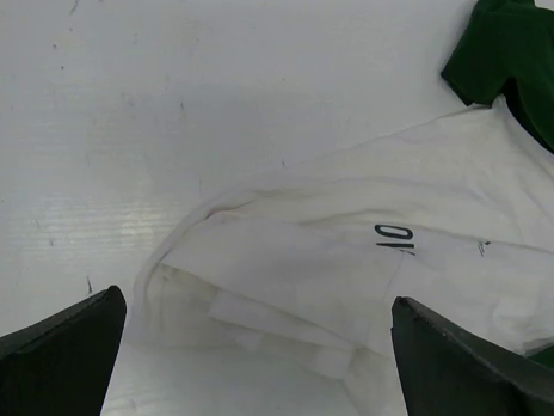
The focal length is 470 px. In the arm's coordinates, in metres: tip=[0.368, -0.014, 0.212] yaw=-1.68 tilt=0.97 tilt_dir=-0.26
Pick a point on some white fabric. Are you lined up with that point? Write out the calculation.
White fabric: at (450, 213)
Spot straight below the gripper: (211, 292)
Gap right in the image ~ 0.191 m
Gap up in the image ~ 0.065 m
Image right, in the arm's axes = (cos(yaw), sin(yaw)) = (cos(-1.68), sin(-1.68)) = (-0.109, -0.994)
Image up, in the arm's axes = (-sin(yaw), cos(yaw)) = (0.994, -0.109)
Move = gap right * image right + gap up * image up = 0.191 * (-0.109, -0.994) + 0.065 * (0.994, -0.109) = (0.044, -0.197) m
Target = tip + move = (0.368, -0.014) + (0.044, -0.197) = (0.412, -0.211) m
Distance to move = sqrt(0.044**2 + (-0.197)**2) = 0.202 m
Lined up (within 0.02 m)? 0.202 >= 0.02, so no
